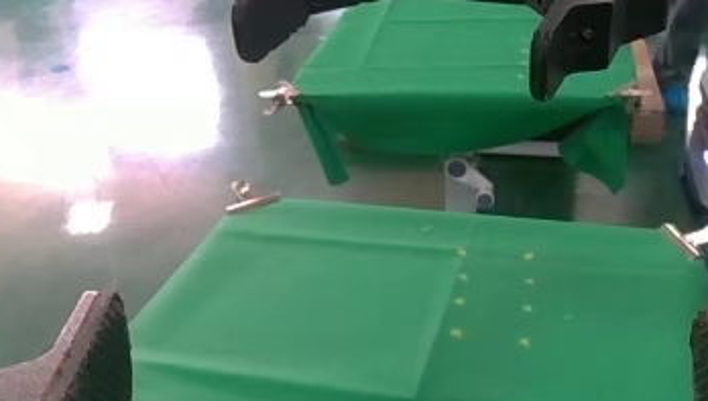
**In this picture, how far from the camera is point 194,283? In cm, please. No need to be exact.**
roughly 90 cm

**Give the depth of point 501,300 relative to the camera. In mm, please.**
roughly 878 mm

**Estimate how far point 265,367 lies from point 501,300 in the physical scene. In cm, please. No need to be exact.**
roughly 25 cm

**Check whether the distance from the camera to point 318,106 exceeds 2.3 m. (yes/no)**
no

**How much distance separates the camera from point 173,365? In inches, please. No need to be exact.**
roughly 31 in

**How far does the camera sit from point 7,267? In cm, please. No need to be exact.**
roughly 197 cm

